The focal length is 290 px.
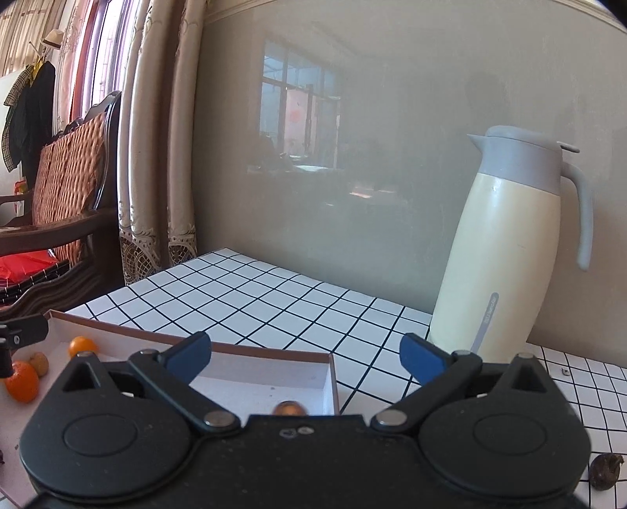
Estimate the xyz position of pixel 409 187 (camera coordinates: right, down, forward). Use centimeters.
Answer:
(15.1, -11.6, 40.3)

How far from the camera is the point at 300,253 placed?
53.4cm

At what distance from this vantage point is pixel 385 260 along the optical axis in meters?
0.454

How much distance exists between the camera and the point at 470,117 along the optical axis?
0.323 m

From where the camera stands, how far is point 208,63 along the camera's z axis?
0.520 metres

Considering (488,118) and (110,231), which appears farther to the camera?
(110,231)

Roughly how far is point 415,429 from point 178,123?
62.5cm

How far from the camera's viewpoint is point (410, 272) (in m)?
0.437

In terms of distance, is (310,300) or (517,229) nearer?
(517,229)

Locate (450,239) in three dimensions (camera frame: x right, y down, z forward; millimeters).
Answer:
(209, -38, 390)

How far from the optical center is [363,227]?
45.9 cm

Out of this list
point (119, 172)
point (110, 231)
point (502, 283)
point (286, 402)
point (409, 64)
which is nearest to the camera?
point (286, 402)

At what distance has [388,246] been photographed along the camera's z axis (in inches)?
17.55

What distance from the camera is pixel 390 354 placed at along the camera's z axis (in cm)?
32.5

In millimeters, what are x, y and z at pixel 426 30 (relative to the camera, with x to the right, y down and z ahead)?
(180, -354, 304)

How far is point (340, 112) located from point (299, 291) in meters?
0.295

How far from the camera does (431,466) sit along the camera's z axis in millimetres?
41

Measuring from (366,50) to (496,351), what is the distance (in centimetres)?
46.1

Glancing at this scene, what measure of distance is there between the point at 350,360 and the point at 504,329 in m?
0.176

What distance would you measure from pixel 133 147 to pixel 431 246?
0.587m

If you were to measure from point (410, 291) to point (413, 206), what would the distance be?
133 mm

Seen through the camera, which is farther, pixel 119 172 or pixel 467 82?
pixel 119 172

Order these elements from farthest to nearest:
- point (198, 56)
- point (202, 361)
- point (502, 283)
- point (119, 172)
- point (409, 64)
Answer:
point (119, 172) > point (198, 56) > point (409, 64) > point (502, 283) > point (202, 361)
